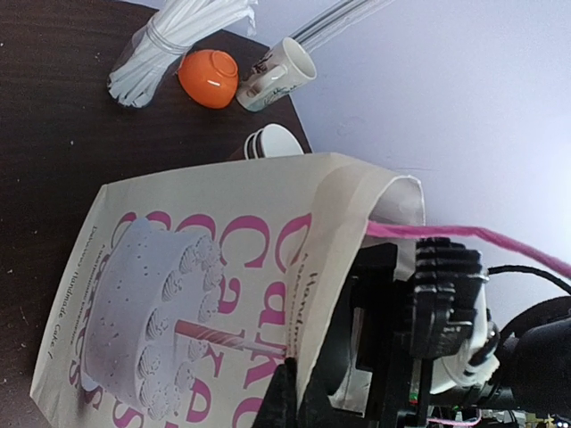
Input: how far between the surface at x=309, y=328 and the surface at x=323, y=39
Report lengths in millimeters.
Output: 773 millimeters
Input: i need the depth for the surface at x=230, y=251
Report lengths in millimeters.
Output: 133 millimeters
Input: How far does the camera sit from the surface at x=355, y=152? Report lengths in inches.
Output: 27.2 inches
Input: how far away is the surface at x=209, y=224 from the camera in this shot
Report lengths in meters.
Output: 0.146 meters
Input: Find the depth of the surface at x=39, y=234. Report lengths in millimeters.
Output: 224 millimeters
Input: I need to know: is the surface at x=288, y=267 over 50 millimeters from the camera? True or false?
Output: True
